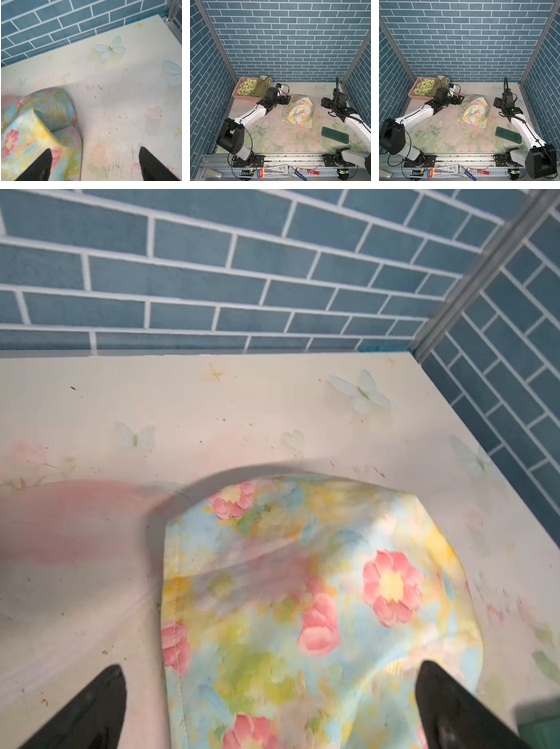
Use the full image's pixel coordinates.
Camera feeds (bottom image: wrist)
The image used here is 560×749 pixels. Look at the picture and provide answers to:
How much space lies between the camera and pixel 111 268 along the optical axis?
0.339 m

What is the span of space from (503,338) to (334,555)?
576 millimetres

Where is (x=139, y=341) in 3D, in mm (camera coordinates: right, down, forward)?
(-188, -155, 421)

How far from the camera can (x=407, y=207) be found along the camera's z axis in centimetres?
47.0

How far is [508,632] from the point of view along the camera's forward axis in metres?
0.398

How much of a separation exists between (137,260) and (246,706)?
404 millimetres

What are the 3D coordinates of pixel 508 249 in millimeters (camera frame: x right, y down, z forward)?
(379, -338, 563)

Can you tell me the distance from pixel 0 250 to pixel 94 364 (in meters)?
0.107

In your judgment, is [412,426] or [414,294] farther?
[414,294]

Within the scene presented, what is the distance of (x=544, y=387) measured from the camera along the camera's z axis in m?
0.555

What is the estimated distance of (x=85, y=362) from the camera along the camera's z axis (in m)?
0.348

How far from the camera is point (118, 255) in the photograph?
33.3 cm

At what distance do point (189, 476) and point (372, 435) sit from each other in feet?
0.960

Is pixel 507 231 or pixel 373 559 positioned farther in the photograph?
pixel 507 231

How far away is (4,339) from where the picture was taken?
0.337 meters

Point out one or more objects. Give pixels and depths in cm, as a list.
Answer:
- floral skirt (317, 615): 20.7 cm

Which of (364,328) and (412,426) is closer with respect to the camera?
(412,426)

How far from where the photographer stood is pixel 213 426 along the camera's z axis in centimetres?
37.4
